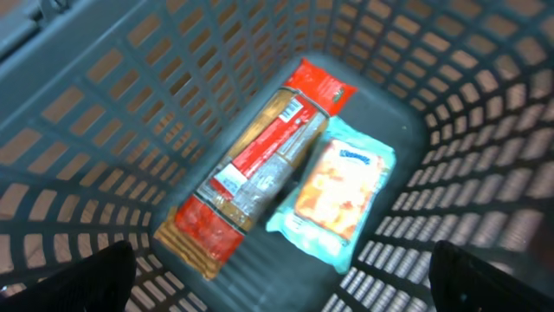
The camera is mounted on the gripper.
20 inches forward along the gripper axis — would that still leave it short of the barcode near column 295, row 107?
No
What's the approach-axis offset to the teal pack near column 318, row 242 from the fingertips? A rough figure will do.
Approx. 4 inches
Find the depth of the teal packet near column 320, row 216. A rough figure will do.
Approx. 9 inches
Figure out whether the teal pack near column 318, row 242 lies left or right of the hand.
Right
The teal packet near column 320, row 216 sits on which side of the fingers, left or right?
Right
what sideways move puts the gripper in line with the barcode near column 295, row 107? A rough figure will do.
1 inch to the right
